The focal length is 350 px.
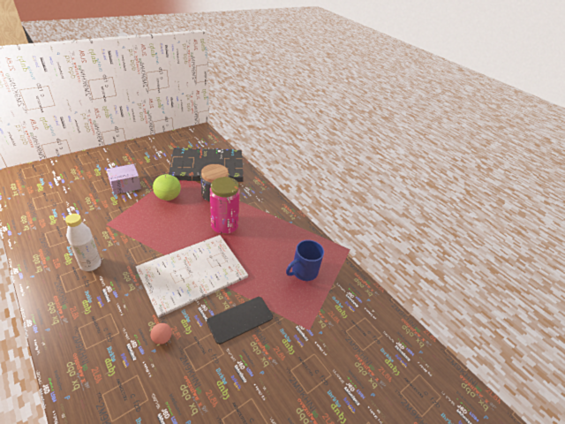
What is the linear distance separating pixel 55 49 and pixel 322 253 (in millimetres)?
961

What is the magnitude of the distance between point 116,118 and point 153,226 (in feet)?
1.610

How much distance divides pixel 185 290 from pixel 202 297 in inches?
1.74

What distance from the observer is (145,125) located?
4.368 ft

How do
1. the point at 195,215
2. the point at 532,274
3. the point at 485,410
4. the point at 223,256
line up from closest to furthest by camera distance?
the point at 485,410
the point at 223,256
the point at 195,215
the point at 532,274

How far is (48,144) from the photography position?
116.5 centimetres

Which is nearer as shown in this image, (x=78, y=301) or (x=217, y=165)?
(x=78, y=301)

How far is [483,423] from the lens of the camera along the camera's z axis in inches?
28.18

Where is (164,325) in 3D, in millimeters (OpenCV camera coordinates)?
(-251, 241, 752)

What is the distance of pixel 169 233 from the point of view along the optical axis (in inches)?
39.35

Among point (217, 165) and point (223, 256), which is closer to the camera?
point (223, 256)

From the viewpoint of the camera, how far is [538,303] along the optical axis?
5.910 ft

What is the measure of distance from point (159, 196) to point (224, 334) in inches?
19.23

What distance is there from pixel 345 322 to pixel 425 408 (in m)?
0.234

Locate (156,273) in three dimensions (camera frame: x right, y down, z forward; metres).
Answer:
(-0.314, 0.153, 0.884)

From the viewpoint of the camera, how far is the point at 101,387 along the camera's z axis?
2.250 feet

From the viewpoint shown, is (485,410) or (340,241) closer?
(485,410)

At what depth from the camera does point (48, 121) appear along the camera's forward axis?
3.690ft

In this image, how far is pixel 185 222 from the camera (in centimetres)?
104.0

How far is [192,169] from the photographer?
3.933 ft

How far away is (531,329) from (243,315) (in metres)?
1.569

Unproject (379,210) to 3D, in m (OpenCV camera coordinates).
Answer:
(0.603, -0.008, 2.208)

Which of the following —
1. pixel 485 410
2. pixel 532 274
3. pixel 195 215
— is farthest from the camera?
pixel 532 274
